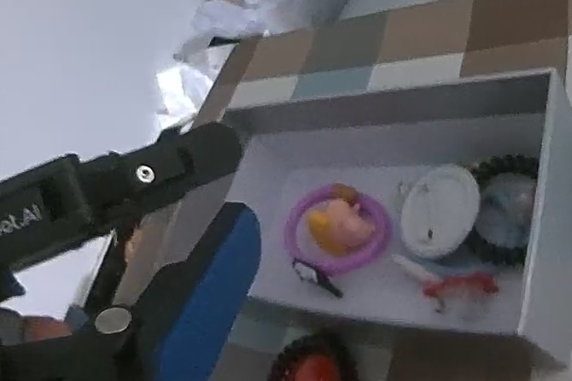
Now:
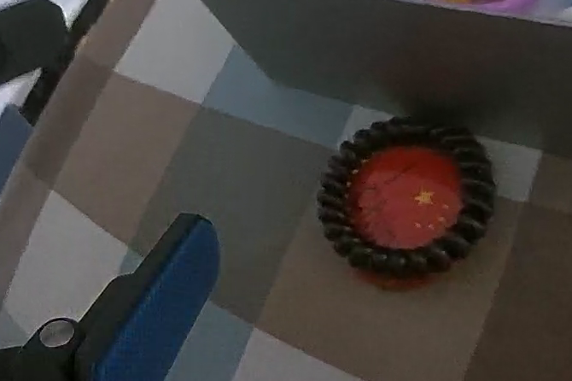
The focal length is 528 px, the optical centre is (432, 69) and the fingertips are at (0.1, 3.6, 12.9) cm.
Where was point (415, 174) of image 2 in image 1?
[317, 370]
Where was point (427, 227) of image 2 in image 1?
out of view
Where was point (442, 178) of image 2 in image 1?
[331, 372]
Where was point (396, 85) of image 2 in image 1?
[305, 317]
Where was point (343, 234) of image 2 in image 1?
out of view
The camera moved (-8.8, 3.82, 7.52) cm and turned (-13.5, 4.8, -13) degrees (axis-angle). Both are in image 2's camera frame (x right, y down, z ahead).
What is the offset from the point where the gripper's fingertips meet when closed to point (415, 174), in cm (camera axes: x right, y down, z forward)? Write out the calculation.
In image 1: (317, 370)
Lens distortion: too large to triangulate
Estimated depth: about 14.7 cm
Right of the camera = (x - centre x) * depth / focal length = (415 - 432) * 14.7 / 528 = -0.5 cm
Down from the camera = (y - centre y) * depth / focal length = (174 - 69) * 14.7 / 528 = 2.9 cm
From the fingertips = (right, down, depth) - fingertips = (-0.5, 2.9, 14.7) - (0.1, 3.6, 12.9) = (-0.6, -0.7, 1.8) cm
Is that point where the fingertips would close? no
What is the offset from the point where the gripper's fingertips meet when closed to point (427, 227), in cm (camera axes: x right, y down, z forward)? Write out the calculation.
In image 1: out of view, so can't triangulate
Estimated depth: about 13.7 cm
Right of the camera = (x - centre x) * depth / focal length = (427 - 432) * 13.7 / 528 = -0.1 cm
Down from the camera = (y - centre y) * depth / focal length = (227 - 69) * 13.7 / 528 = 4.1 cm
From the fingertips = (right, down, depth) - fingertips = (-0.1, 4.1, 13.7) - (0.1, 3.6, 12.9) = (-0.2, 0.5, 0.8) cm
Is that point where the fingertips would close? maybe
